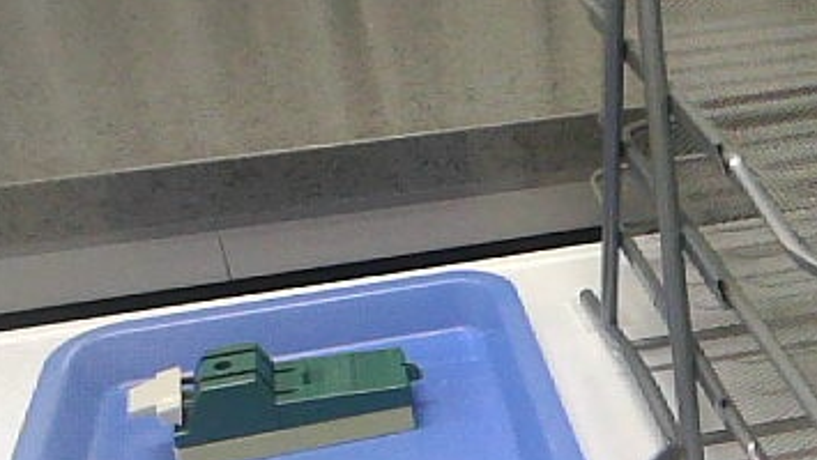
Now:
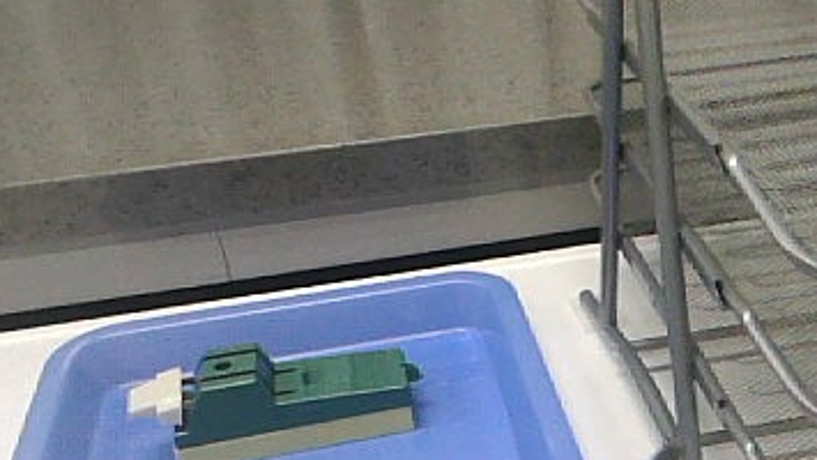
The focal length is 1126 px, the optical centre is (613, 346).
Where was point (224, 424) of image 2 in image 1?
[223, 424]
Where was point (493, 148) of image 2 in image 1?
[493, 147]
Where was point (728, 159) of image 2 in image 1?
[730, 159]
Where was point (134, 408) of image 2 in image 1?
[134, 408]
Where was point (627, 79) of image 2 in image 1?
[628, 78]
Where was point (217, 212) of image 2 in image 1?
[217, 211]
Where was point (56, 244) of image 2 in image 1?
[55, 244]
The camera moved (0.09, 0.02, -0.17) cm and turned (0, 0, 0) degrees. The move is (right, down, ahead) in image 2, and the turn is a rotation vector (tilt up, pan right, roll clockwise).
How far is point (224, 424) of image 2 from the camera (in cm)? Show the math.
Same point in image 1: (223, 424)
Lens distortion: small
Without the rotation = (223, 424) rotated by (0, 0, 0) degrees = (223, 424)
Parallax in x = 223 − 224 = -1 px, too small to triangulate
Depth ≈ 56.8 cm
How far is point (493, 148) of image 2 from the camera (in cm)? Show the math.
Same point in image 1: (493, 147)
Lens distortion: small
Without the rotation = (493, 147) rotated by (0, 0, 0) degrees = (493, 147)
Parallax in y = 147 − 148 = -1 px, too small to triangulate
Depth ≈ 74.0 cm
